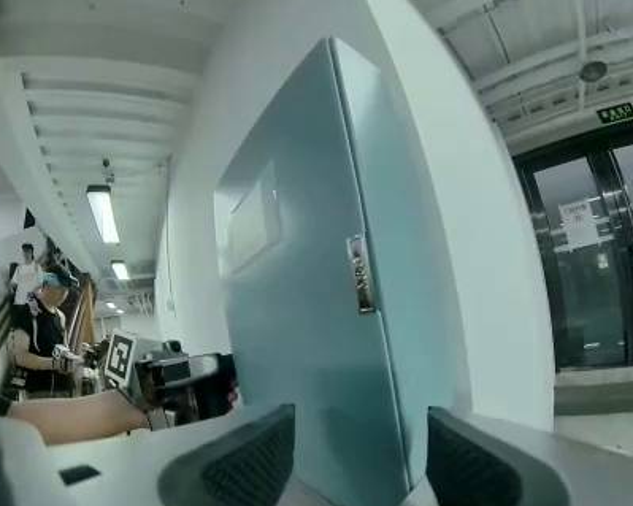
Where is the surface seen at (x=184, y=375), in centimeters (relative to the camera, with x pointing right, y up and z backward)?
(-15.3, -13.1, -23.8)

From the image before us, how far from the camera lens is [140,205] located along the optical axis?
8.740 ft

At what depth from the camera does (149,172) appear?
2.182 metres

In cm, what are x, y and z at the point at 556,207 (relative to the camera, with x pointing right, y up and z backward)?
(233.6, 56.8, -169.8)

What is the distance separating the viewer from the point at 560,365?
1.482m

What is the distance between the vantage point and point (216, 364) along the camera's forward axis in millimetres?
247

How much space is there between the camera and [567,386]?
1323 millimetres

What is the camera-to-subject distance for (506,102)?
146.9 centimetres

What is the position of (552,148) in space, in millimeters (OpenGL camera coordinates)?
(2334, 1204, -1698)

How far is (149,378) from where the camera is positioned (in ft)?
0.803

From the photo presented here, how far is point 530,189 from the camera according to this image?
6.280 feet

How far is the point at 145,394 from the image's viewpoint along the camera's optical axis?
0.241 m
